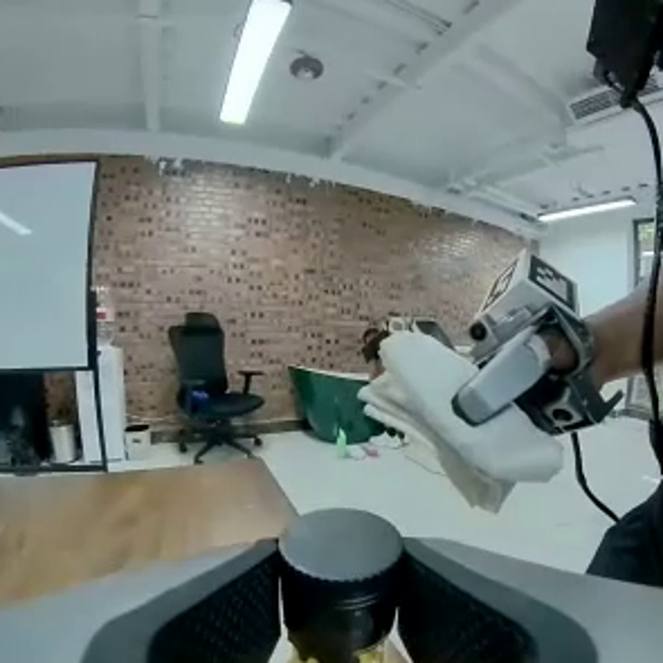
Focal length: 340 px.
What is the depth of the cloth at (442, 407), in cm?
23.4
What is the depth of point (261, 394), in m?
3.123
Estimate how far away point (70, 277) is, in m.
1.179
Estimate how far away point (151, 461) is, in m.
2.342
